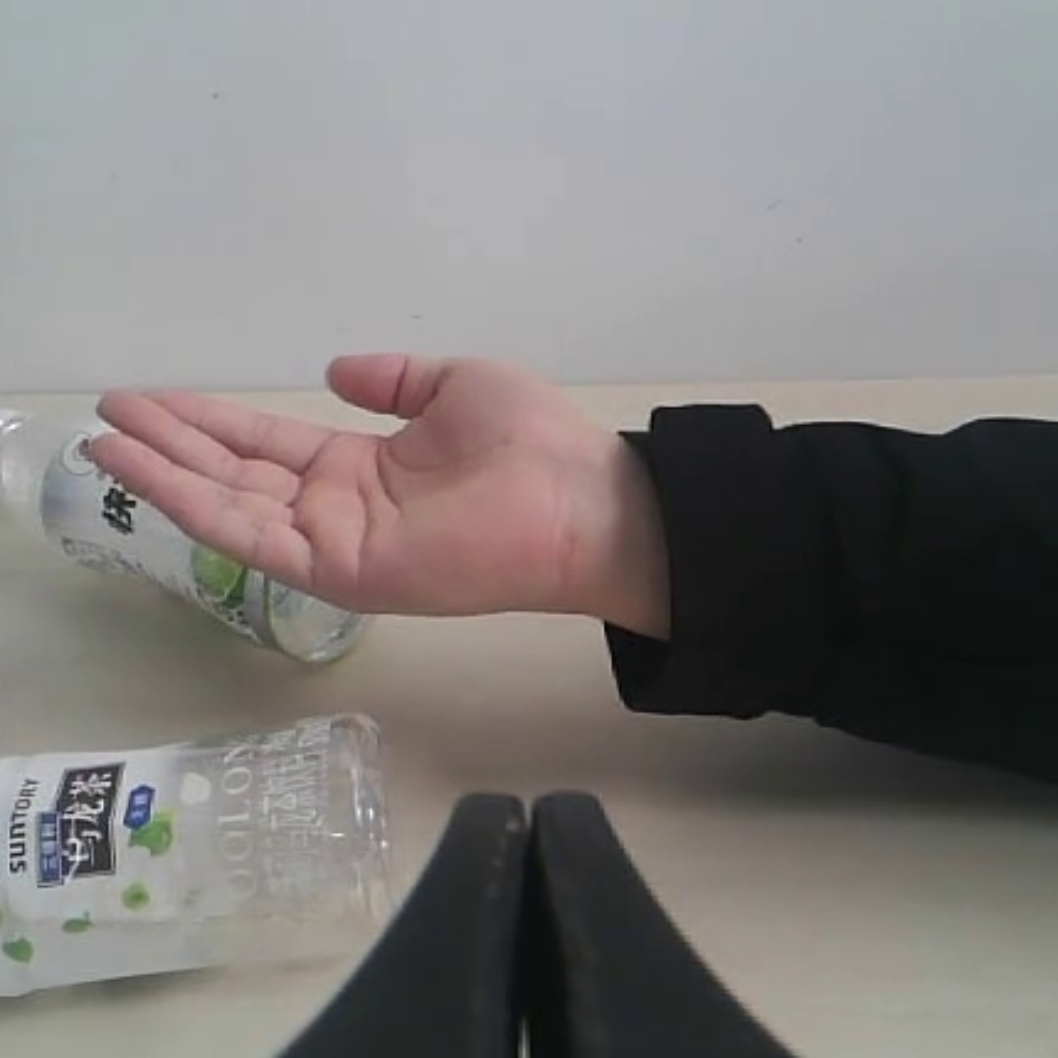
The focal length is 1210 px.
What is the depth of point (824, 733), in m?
0.425
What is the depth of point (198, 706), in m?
0.456
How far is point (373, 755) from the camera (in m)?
0.340
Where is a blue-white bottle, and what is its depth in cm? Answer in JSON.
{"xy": [33, 852], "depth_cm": 31.5}
